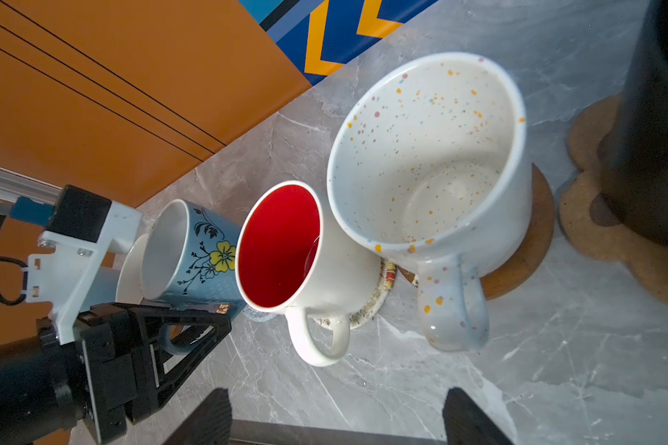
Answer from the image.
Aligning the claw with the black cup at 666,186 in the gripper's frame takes 12.7 cm to the right and 5.7 cm up.
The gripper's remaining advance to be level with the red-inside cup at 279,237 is 15.0 cm.
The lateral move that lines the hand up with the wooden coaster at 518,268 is 11.0 cm to the right.
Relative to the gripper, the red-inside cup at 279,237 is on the left.
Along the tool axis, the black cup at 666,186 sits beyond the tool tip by 4.3 cm.
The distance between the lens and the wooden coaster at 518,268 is 17.1 cm.
